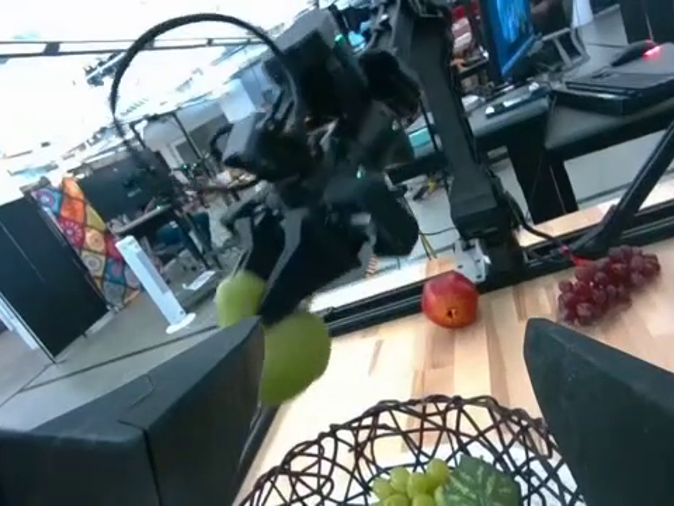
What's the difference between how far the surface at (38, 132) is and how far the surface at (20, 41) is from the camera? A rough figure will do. Taking the surface at (20, 41) as the reference, the surface at (38, 132) is farther away by 3 feet.
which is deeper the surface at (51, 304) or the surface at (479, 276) Of the surface at (51, 304) and the surface at (479, 276), the camera is farther from the surface at (51, 304).
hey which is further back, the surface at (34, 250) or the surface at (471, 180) Of the surface at (34, 250) and the surface at (471, 180), the one farther from the camera is the surface at (34, 250).
